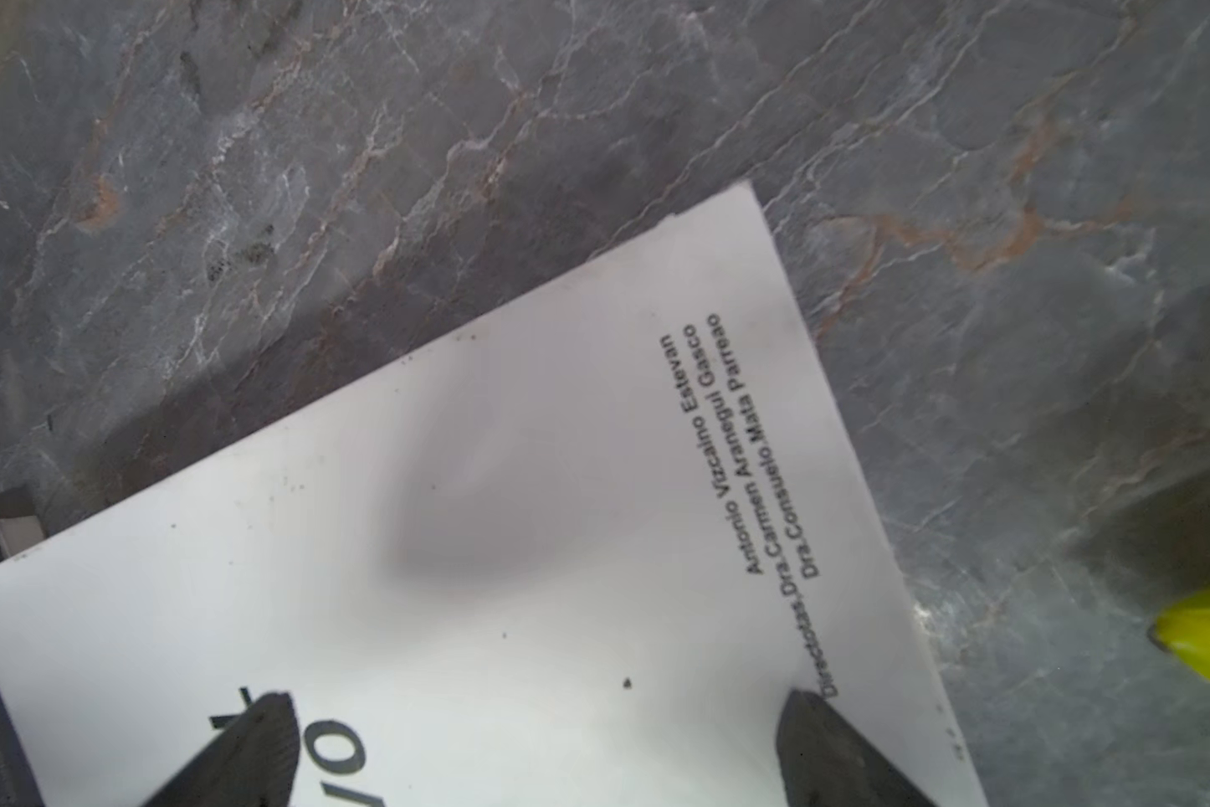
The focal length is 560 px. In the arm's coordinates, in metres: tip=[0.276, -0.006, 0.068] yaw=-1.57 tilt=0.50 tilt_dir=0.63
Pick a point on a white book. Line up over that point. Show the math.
White book: pixel (541, 556)
Spot straight below the gripper: (554, 676)
Error right in the image ≈ -0.002 m
Error up in the image ≈ 0.022 m
Image right, in the arm's axes = (cos(yaw), sin(yaw)) = (cos(-1.57), sin(-1.57)) = (0.001, -1.000)
Image up, in the arm's axes = (-sin(yaw), cos(yaw)) = (1.000, 0.001)
Move = error right × image right + error up × image up = -0.002 × (0.001, -1.000) + 0.022 × (1.000, 0.001) = (0.022, 0.002) m
New position = tip + move = (0.276, -0.006) + (0.022, 0.002) = (0.298, -0.004) m
Distance to move = √(0.022² + 0.002²) = 0.022 m
Already lined up (within 0.02 m)? 0.022 ≥ 0.02, so no
